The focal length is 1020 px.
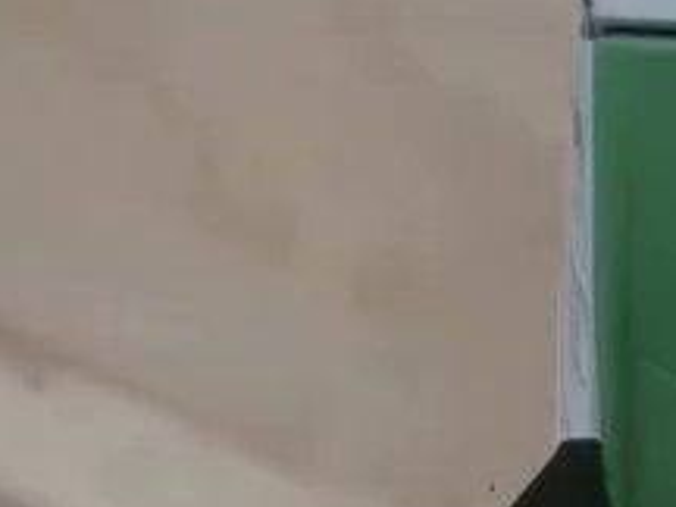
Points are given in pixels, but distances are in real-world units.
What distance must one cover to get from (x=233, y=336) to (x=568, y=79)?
0.333ft

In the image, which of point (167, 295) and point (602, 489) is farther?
point (167, 295)

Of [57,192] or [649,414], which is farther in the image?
[57,192]

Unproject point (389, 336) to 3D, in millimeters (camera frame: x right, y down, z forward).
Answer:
(12, 19, 234)

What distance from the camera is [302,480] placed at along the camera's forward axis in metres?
0.25

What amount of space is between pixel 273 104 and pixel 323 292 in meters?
0.04

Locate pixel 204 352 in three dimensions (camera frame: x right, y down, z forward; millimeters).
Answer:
(-31, 24, 256)

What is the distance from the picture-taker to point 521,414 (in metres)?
0.22

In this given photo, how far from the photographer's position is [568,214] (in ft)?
0.69

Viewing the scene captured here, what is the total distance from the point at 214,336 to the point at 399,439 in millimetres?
51

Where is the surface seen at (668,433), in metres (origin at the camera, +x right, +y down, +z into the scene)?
(0.027, 0.015, 0.080)

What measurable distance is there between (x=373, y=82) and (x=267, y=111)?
0.03 metres

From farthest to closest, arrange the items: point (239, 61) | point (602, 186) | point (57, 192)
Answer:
point (57, 192) → point (239, 61) → point (602, 186)

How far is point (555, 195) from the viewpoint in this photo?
21.0 centimetres

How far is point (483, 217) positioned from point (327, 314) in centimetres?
4.5

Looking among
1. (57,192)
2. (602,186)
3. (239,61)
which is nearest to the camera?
(602,186)

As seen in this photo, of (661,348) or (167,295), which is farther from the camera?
(167,295)

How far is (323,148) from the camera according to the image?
0.756ft

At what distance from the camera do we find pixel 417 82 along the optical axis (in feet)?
0.71

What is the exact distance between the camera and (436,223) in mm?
223

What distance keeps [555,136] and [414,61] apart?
34mm

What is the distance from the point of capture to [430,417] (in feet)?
0.77

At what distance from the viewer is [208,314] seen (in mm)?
253
